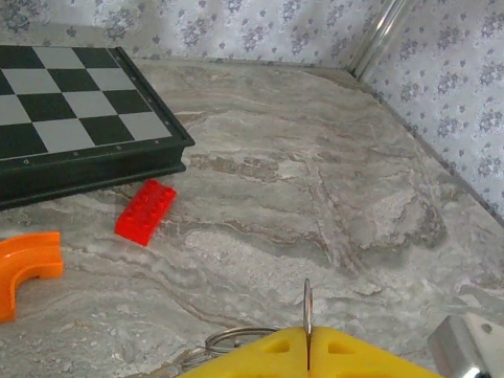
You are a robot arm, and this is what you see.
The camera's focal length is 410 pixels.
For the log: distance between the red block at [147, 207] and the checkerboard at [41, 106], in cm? 14.0 cm
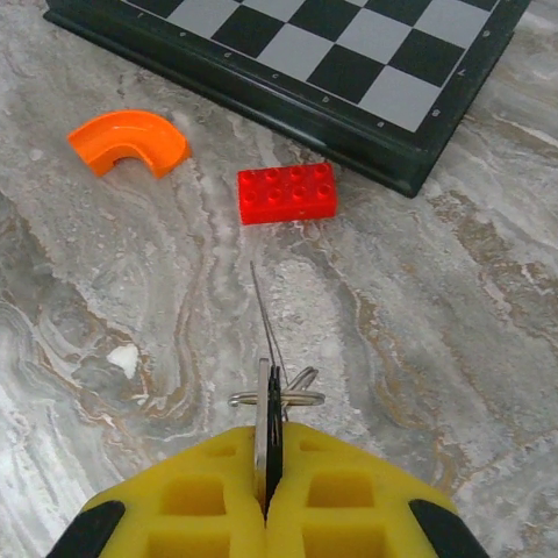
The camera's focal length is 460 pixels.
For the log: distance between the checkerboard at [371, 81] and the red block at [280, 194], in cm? 9.8 cm
